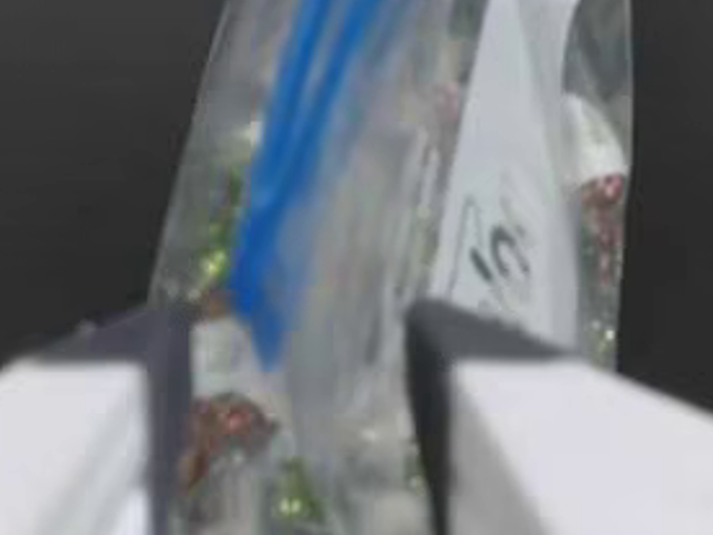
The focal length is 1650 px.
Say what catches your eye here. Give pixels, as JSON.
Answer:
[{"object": "strip", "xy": [267, 288]}]

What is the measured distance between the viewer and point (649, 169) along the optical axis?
371 millimetres

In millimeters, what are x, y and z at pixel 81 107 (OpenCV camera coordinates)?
(-62, -36, 370)

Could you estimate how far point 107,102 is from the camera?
0.371 m

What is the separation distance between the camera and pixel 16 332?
0.334m

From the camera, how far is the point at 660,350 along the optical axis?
342mm

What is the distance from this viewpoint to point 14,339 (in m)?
0.332

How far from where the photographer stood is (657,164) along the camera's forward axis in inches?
14.62

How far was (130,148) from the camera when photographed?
1.192 feet

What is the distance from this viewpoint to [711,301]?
350 millimetres

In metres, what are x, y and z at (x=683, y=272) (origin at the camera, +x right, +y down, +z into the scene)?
(0.070, 0.001, 0.354)
